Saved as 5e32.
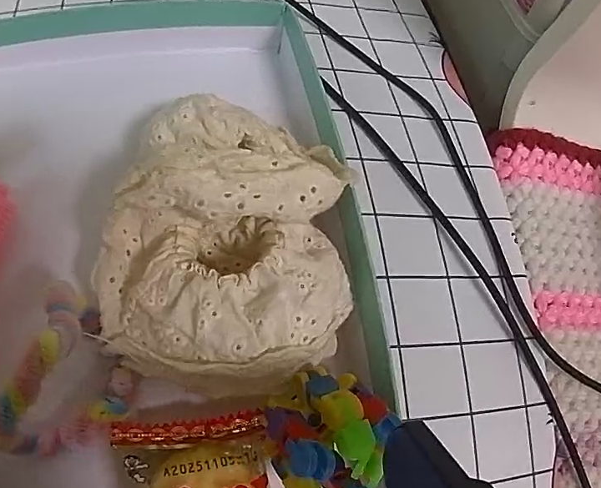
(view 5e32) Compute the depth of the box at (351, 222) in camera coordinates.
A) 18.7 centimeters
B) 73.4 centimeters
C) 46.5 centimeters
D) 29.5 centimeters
A)
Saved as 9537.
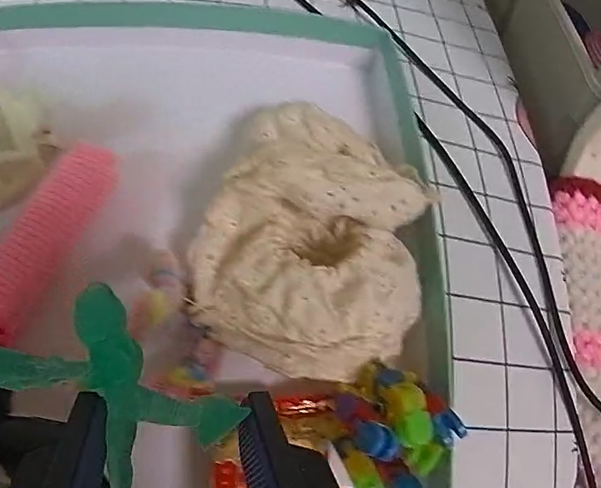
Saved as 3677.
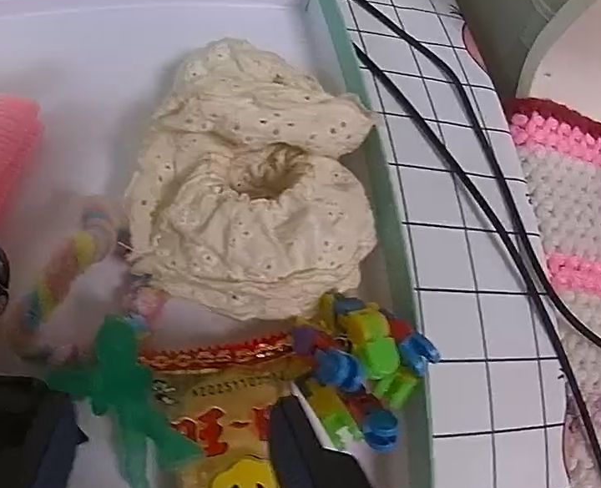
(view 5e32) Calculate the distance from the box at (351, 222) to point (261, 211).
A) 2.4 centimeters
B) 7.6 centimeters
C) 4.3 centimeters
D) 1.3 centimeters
C)
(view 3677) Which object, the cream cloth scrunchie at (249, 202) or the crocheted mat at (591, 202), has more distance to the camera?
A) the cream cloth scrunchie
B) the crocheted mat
B)
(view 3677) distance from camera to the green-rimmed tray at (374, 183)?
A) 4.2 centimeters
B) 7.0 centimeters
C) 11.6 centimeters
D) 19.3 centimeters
D)
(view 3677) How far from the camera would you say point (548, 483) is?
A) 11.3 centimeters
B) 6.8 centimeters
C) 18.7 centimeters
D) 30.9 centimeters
C)
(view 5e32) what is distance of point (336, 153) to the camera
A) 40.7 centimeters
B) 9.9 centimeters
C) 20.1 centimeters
C)
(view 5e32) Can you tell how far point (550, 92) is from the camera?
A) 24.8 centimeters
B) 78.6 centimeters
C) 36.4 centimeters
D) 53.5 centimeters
A)
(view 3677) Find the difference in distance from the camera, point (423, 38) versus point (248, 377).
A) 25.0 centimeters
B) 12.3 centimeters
B)
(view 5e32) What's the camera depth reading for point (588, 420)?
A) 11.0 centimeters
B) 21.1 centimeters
B)
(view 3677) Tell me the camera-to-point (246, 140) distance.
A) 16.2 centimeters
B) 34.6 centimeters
A)
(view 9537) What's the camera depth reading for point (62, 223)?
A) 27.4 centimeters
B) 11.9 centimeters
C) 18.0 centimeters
C)
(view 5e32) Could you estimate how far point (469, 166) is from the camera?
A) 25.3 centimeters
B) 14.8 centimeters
A)
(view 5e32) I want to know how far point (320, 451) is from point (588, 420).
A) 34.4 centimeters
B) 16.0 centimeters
B)
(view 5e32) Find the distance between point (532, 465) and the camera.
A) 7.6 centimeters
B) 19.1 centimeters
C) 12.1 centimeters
B)
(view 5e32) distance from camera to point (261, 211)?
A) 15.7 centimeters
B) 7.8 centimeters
A)
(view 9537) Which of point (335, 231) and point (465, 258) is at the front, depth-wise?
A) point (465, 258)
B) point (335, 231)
B)
